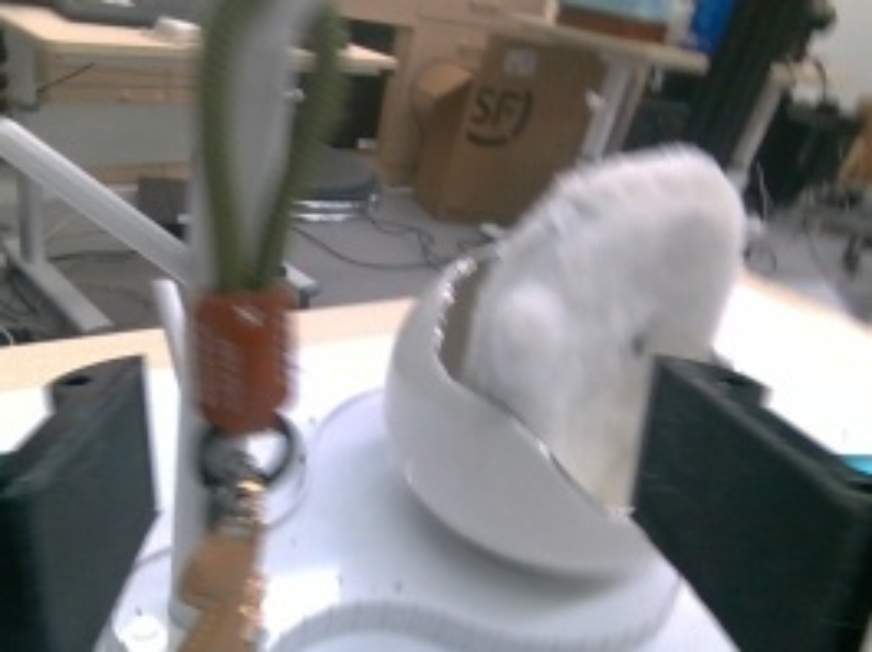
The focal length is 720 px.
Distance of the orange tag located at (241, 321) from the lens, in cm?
The camera's distance to the orange tag located at (241, 321) comes out to 16.2 centimetres.
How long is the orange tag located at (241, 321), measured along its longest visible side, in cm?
A ruler laid along the orange tag located at (241, 321) would read about 3.4 centimetres.
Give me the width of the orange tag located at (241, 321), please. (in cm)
A gripper closing on the orange tag located at (241, 321) needs an opening of about 2.0 centimetres.
